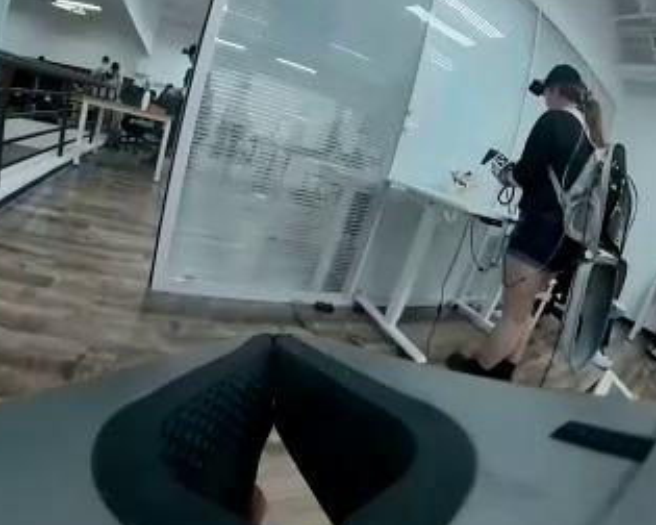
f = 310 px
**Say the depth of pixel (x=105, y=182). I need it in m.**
around 2.904 meters

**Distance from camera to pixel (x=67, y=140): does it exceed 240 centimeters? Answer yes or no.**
yes

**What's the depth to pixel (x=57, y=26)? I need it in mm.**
around 2434 millimeters

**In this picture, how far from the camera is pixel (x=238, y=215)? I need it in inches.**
around 63.3 inches

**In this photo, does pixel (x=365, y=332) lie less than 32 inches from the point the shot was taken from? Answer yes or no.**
no

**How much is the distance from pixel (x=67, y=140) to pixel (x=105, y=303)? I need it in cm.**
around 352.3 centimeters

